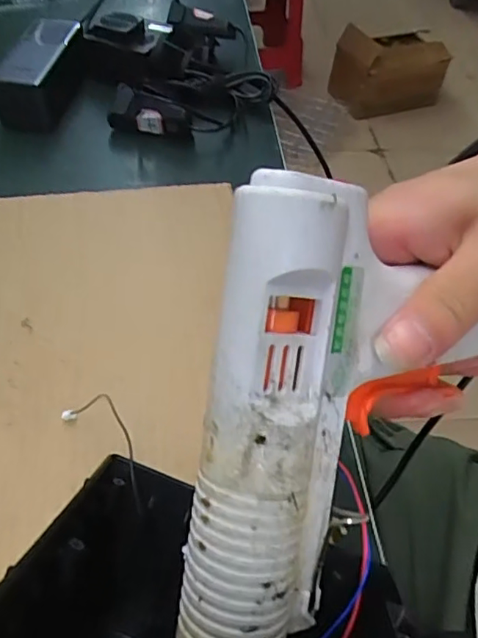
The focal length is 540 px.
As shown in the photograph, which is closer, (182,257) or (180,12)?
(182,257)

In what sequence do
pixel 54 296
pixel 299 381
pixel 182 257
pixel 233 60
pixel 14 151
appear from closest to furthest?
pixel 299 381, pixel 54 296, pixel 182 257, pixel 14 151, pixel 233 60

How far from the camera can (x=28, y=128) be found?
50.6cm

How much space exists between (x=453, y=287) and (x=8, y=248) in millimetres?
331

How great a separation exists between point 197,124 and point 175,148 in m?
0.03

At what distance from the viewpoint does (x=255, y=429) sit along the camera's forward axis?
175 millimetres

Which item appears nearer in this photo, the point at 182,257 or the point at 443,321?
the point at 443,321

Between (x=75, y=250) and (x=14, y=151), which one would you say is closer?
(x=75, y=250)

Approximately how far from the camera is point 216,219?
1.472 feet

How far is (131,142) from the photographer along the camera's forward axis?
0.51 m

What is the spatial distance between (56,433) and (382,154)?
176.2 cm

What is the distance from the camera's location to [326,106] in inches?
73.99

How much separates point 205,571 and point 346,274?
0.11m

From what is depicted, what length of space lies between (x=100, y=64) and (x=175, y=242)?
246mm

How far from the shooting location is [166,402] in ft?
1.11

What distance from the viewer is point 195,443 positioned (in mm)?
321

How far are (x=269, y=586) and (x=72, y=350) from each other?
220 mm

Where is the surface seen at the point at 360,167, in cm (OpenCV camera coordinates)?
(40.1, -50.4, 181.2)

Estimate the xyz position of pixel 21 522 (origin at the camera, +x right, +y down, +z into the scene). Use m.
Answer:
(-0.115, 0.107, 0.287)

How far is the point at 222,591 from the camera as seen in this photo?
0.18 metres

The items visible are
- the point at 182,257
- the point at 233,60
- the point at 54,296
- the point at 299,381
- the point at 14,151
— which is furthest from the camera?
the point at 233,60

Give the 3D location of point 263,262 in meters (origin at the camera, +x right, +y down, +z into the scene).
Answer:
(0.008, -0.018, 0.170)

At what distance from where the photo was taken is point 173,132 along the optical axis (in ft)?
1.70
